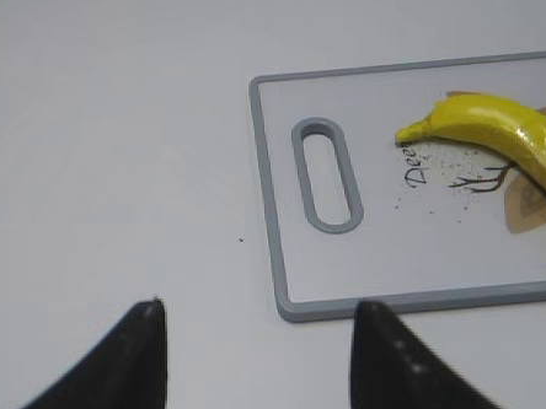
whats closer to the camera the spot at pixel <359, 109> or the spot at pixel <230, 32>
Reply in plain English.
The spot at pixel <359, 109>, I think.

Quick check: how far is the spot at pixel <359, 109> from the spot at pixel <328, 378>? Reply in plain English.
That's roughly 23 centimetres.

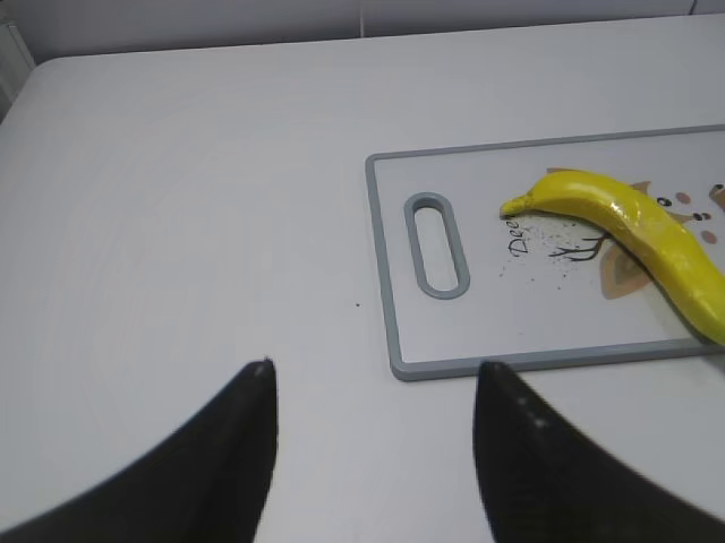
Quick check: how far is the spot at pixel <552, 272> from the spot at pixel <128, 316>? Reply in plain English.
That's roughly 33 centimetres.

